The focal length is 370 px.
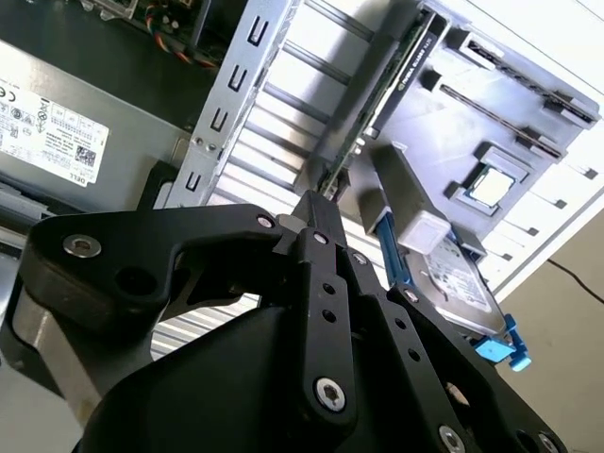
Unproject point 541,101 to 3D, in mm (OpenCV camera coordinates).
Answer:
(216, -112, 333)

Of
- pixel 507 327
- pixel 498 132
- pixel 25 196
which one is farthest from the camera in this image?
pixel 498 132

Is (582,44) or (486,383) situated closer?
(486,383)

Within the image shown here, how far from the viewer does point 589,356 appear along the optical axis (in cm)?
172.8

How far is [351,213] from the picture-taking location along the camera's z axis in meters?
0.40

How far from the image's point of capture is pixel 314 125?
0.35 meters

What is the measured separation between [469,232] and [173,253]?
1.252 feet

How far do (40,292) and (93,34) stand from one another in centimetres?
24.0

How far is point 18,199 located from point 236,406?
0.22 meters

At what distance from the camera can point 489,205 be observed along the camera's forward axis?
0.38m

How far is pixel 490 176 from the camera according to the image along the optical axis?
14.10 inches

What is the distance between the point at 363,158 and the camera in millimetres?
363

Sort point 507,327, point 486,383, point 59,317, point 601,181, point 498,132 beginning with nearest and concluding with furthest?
1. point 59,317
2. point 486,383
3. point 507,327
4. point 498,132
5. point 601,181

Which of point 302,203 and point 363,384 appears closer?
point 363,384

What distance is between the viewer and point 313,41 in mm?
315

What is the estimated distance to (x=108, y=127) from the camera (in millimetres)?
199

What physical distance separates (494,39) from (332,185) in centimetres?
18.3

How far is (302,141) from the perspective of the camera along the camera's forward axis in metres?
0.36

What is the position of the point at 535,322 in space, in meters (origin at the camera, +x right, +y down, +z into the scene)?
(1.021, 0.420, 1.609)

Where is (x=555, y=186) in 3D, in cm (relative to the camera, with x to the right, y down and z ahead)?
(26.4, -4.1, 38.4)

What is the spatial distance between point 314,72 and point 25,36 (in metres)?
0.21

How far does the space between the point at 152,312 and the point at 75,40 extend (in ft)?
0.74

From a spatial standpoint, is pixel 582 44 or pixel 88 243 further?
pixel 582 44
